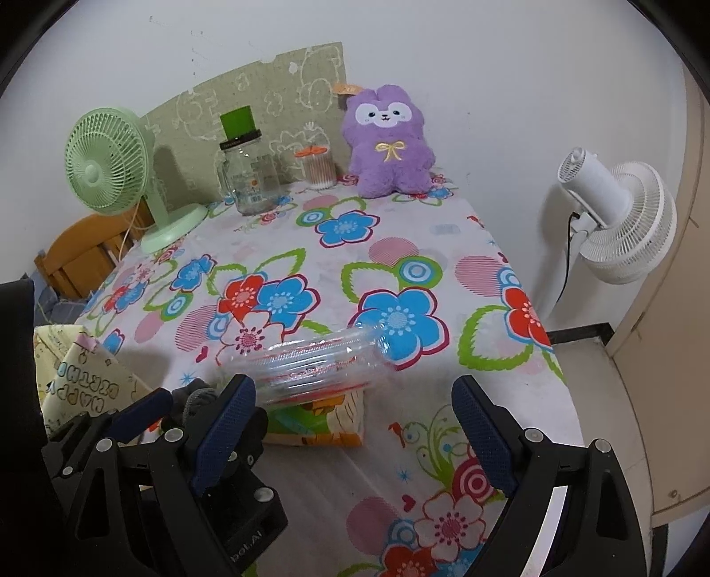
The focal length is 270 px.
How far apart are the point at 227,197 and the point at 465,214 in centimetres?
50.4

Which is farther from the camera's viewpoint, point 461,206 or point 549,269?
point 549,269

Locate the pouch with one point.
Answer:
(195, 397)

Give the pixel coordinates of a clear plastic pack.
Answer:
(311,369)

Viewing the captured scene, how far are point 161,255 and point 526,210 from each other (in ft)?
2.592

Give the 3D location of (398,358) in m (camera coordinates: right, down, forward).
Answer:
(0.033, 0.039, 0.194)

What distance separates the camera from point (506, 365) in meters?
0.172

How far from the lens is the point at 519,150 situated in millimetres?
436

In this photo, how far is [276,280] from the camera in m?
0.284

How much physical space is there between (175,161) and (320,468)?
67.0cm

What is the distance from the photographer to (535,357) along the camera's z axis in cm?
17.1

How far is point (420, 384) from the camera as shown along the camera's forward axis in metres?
0.177

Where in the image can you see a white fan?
(621, 218)

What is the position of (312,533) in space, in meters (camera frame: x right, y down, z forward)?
(-0.023, 0.131, 0.114)

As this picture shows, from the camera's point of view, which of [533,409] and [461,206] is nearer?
[533,409]

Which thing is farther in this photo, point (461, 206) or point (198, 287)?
point (461, 206)

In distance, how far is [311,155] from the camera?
15.35 inches

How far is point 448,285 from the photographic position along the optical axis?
0.239 m

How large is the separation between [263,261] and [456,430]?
0.895 ft

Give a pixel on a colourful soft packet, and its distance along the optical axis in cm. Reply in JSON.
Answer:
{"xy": [320, 428], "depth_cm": 14.1}

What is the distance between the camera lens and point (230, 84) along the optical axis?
1.201 ft
